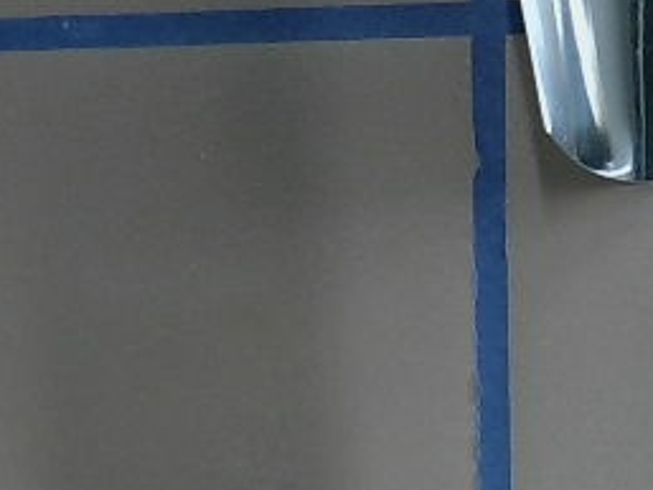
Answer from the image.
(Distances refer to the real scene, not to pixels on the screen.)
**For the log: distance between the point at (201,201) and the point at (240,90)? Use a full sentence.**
A string stretched from the point at (201,201) to the point at (240,90) would measure 0.035 metres.

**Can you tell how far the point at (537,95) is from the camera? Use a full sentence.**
Measured from the camera, the point at (537,95) is 0.345 metres away.

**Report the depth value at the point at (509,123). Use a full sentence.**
Along the camera's viewing axis, the point at (509,123) is 0.346 metres out.

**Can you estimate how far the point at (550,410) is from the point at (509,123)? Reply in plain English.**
Straight-line distance, the point at (509,123) to the point at (550,410): 0.086 metres.

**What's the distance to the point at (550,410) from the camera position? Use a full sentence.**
From the lens, the point at (550,410) is about 0.344 metres away.

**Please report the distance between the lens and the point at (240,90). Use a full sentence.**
The point at (240,90) appears at a camera distance of 0.357 metres.

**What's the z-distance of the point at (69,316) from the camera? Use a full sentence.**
The range from the camera to the point at (69,316) is 0.364 metres.

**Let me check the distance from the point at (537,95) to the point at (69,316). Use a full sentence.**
The point at (537,95) and the point at (69,316) sit about 0.156 metres from each other.

